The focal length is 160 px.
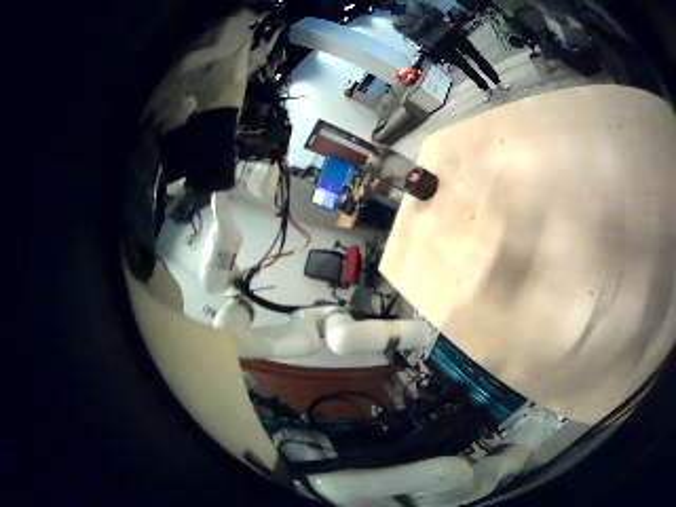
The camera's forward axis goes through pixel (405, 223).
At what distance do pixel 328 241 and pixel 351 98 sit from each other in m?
3.875

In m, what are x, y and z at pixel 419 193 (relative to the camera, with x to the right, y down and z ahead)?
(0.049, -0.114, 0.592)

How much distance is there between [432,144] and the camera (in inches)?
29.31

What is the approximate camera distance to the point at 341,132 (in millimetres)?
3520

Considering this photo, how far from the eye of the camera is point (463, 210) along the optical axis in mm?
461

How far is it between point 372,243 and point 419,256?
2.282 metres

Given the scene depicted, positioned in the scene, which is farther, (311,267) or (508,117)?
(311,267)

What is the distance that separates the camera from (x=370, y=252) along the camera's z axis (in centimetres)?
267.9

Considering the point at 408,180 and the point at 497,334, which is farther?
the point at 408,180

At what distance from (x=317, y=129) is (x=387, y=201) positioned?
11.021 ft

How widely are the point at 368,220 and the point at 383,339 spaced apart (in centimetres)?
236.1

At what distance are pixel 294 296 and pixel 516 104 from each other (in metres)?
2.572

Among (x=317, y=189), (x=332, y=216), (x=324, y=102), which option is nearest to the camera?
(x=317, y=189)

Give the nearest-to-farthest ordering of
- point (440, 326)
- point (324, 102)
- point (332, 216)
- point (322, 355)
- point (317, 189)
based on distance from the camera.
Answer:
1. point (440, 326)
2. point (322, 355)
3. point (317, 189)
4. point (332, 216)
5. point (324, 102)

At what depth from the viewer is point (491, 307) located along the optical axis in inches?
11.87

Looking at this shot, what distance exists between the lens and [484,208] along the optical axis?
0.401 meters

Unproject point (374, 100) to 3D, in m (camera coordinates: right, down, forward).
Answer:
(-0.850, -3.336, 3.565)

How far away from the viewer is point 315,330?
1.048ft

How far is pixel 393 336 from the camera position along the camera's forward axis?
0.386 meters

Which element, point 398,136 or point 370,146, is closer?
point 398,136

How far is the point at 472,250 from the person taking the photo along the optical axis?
39.5 centimetres

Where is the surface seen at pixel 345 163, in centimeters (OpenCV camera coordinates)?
(-76.4, -74.9, 183.9)

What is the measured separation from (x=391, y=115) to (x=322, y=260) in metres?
3.488
